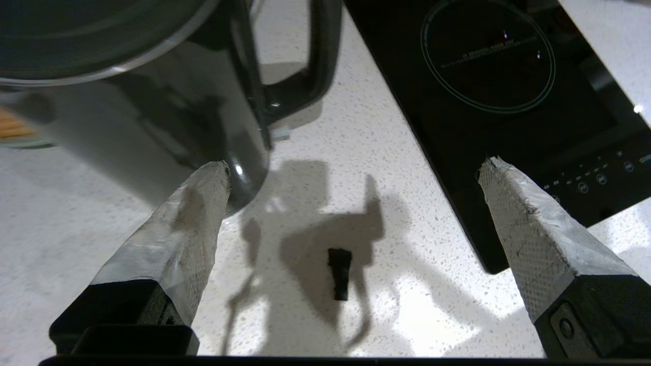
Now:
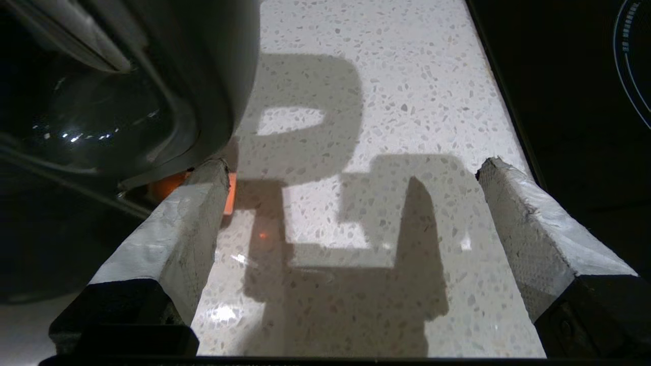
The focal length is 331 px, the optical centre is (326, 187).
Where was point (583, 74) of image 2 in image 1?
[409, 59]
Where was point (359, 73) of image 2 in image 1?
hidden
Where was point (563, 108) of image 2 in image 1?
[403, 75]
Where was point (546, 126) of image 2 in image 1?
[398, 84]
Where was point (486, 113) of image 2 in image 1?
[373, 82]
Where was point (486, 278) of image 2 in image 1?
[386, 148]
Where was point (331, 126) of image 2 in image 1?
hidden
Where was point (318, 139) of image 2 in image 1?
hidden
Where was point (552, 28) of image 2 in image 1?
[394, 39]
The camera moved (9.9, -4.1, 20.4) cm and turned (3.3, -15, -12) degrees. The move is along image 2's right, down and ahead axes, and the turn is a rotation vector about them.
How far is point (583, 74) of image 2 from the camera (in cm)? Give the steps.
Match in image 1: (409, 59)
Lens distortion: small
With the camera's turn undone = (409, 59) rotated by (-3.3, 15, 12) degrees = (533, 98)
Disparity in x = 533 − 583 = -50 px
Pixels from centre = 533 − 326 = 207 px
Depth = (focal length × move right − pixels from centre × move ahead) / disparity = (331 × 9.9 − 207 × 20.4) / (-50) = (3276.9 − 4222.8) / (-50) = -945.9 / (-50) = 18.9 cm
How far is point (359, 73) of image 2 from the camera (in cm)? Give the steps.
Match in image 1: hidden, so can't triangulate
Depth by eye ≈ 19.9 cm
